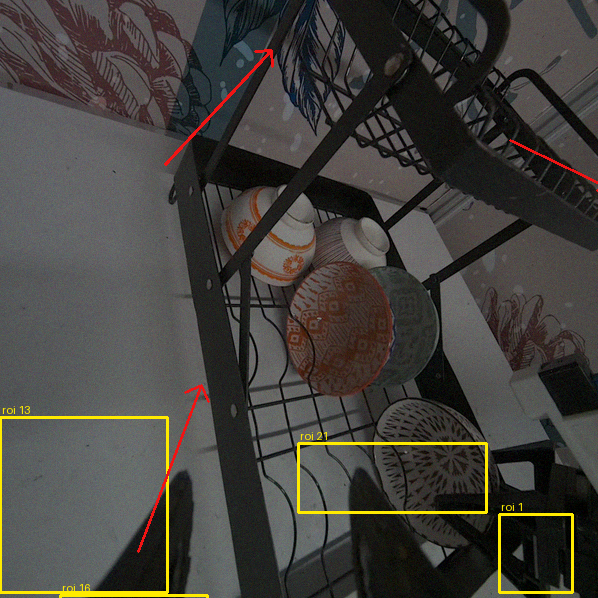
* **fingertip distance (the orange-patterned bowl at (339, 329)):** 10.8 inches
